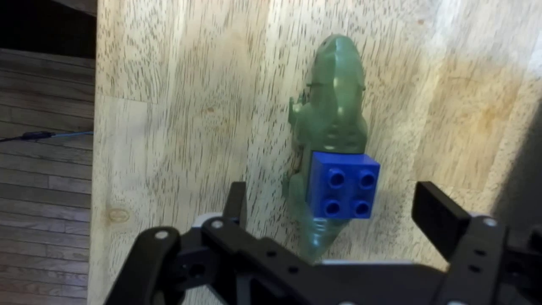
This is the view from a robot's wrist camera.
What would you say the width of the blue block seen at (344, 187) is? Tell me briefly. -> Side to side, the width of the blue block seen at (344, 187) is about 3.6 centimetres.
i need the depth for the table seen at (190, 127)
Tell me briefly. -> Measured from the camera, the table seen at (190, 127) is 22.0 centimetres away.
